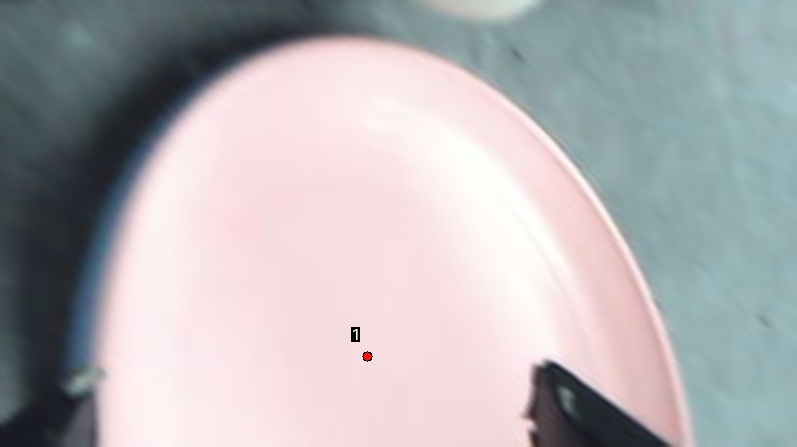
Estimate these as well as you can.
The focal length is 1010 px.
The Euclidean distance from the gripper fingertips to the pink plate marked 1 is 17.1 centimeters.
